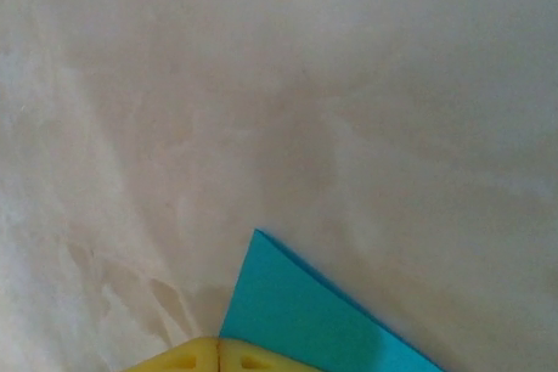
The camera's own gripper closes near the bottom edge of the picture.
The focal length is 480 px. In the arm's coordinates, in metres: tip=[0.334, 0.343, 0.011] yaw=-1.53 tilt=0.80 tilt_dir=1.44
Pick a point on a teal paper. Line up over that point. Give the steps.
Teal paper: at (286, 310)
Going straight down, the gripper lands at: (224, 359)
Error right in the image: about 0.015 m
Error up in the image: about 0.018 m
Image right, in the arm's axes = (cos(yaw), sin(yaw)) = (cos(-1.53), sin(-1.53)) = (0.041, -0.999)
Image up, in the arm's axes = (-sin(yaw), cos(yaw)) = (0.999, 0.041)
Move = error right * image right + error up * image up = 0.015 * (0.041, -0.999) + 0.018 * (0.999, 0.041) = (0.019, -0.014) m
Target = tip + move = (0.334, 0.343) + (0.019, -0.014) = (0.353, 0.329) m
Length of the move = sqrt(0.019^2 + (-0.014)^2) = 0.024 m
Lined up already (within 0.02 m)? 0.024 >= 0.02, so no
